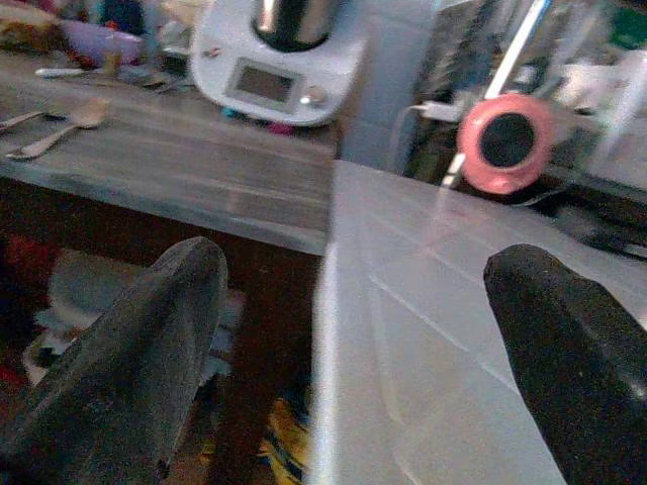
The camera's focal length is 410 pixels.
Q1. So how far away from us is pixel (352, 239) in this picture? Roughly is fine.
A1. 14in

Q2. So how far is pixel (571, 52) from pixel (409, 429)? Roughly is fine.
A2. 36in

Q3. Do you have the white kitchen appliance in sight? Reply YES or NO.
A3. YES

